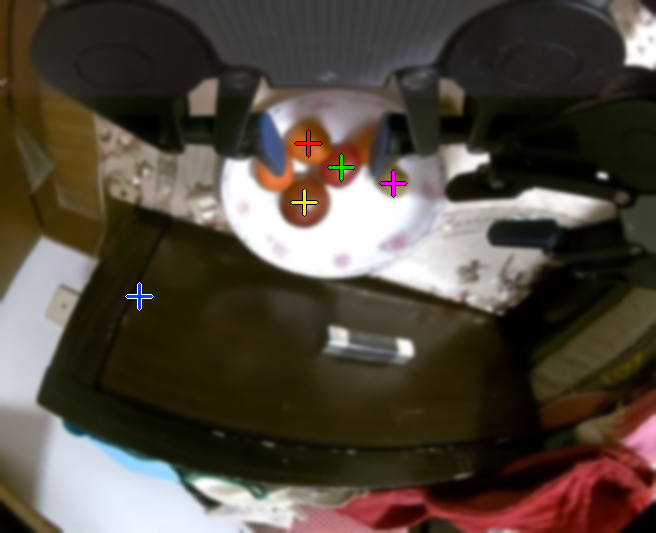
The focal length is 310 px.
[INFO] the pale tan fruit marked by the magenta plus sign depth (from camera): 223 millimetres
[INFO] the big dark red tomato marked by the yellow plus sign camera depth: 225 millimetres
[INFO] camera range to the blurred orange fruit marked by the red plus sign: 200 millimetres
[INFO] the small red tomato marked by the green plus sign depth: 214 millimetres
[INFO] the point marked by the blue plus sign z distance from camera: 225 millimetres
